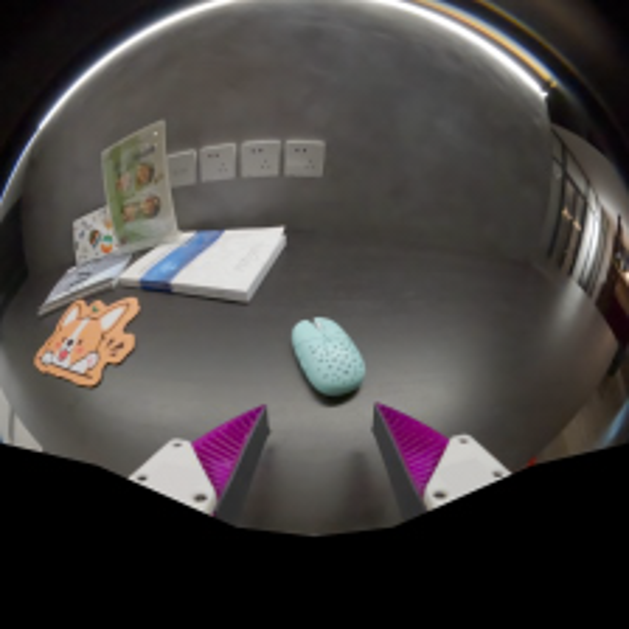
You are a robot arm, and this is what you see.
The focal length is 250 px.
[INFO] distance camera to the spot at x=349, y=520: 136 mm
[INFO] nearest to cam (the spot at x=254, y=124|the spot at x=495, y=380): the spot at x=495, y=380
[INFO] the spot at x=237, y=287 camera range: 341 mm
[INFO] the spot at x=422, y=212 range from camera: 577 mm
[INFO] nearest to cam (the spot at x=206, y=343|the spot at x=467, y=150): the spot at x=206, y=343
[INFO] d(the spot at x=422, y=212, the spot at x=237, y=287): 523 mm
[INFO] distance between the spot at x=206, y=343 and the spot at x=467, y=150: 761 mm
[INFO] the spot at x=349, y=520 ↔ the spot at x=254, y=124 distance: 672 mm
